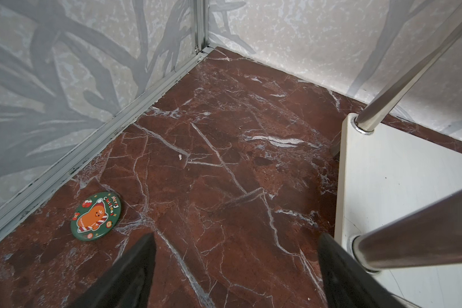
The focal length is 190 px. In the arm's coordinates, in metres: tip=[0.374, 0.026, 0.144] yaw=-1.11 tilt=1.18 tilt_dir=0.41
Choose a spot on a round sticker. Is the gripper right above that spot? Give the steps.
Round sticker: pixel (96, 215)
Spot straight below the gripper: (218, 281)
Error right in the image ≈ -0.138 m
Error up in the image ≈ 0.054 m
Image right, in the arm's axes = (cos(yaw), sin(yaw)) = (cos(-1.11), sin(-1.11)) = (0.445, -0.896)
Image up, in the arm's axes = (-sin(yaw), cos(yaw)) = (0.896, 0.445)
Move = error right × image right + error up × image up = -0.138 × (0.445, -0.896) + 0.054 × (0.896, 0.445) = (-0.013, 0.148) m
New position = tip + move = (0.374, 0.026) + (-0.013, 0.148) = (0.361, 0.174) m
Length of the move = √((-0.013)² + 0.148²) = 0.149 m
Lined up (within 0.02 m)? 0.149 ≥ 0.02, so no
